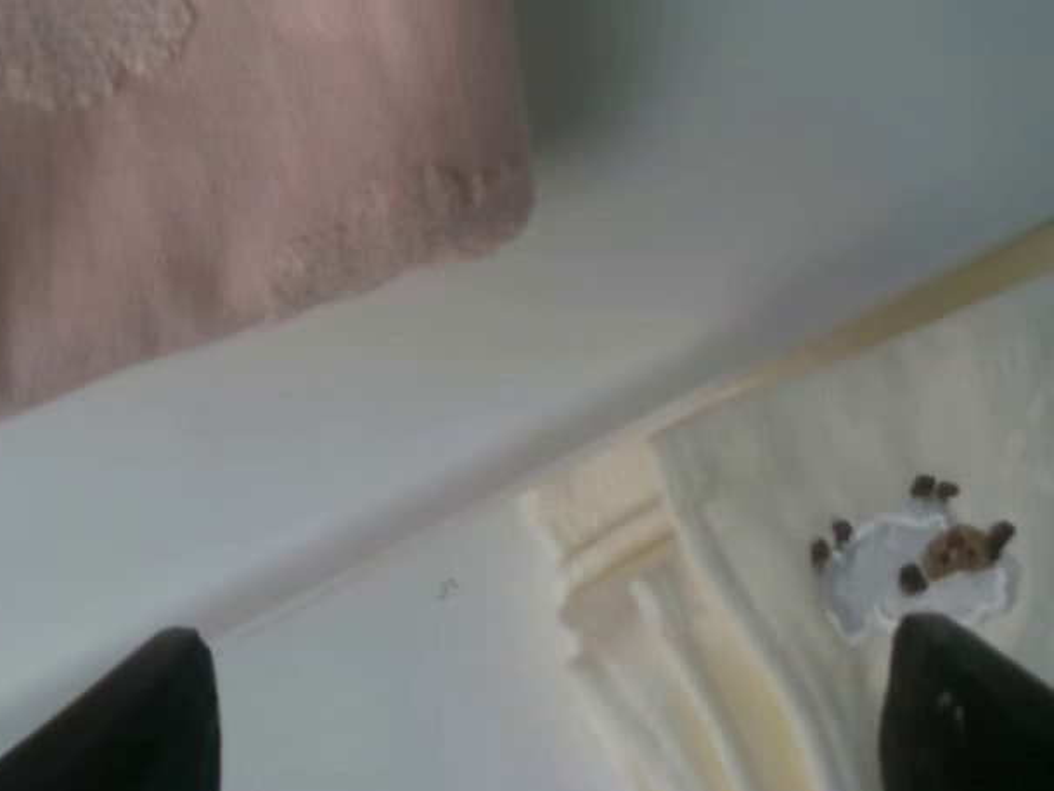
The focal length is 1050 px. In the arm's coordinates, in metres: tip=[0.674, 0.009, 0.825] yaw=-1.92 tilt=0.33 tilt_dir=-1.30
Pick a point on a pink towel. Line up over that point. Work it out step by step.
Pink towel: pixel (186, 167)
Spot straight below the gripper: (408, 475)
Gap right in the image ≈ -0.036 m
Gap up in the image ≈ 0.057 m
Image right, in the arm's axes = (cos(yaw), sin(yaw)) = (cos(-1.92), sin(-1.92)) = (-0.342, -0.940)
Image up, in the arm's axes = (-sin(yaw), cos(yaw)) = (0.940, -0.342)
Move = gap right * image right + gap up * image up = -0.036 * (-0.342, -0.940) + 0.057 * (0.940, -0.342) = (0.066, 0.014) m
Goal = tip + move = (0.674, 0.009) + (0.066, 0.014) = (0.740, 0.023) m
Length of the move = sqrt(0.066^2 + 0.014^2) = 0.067 m
Lined up to begin with (within 0.02 m)? 0.067 >= 0.02, so no
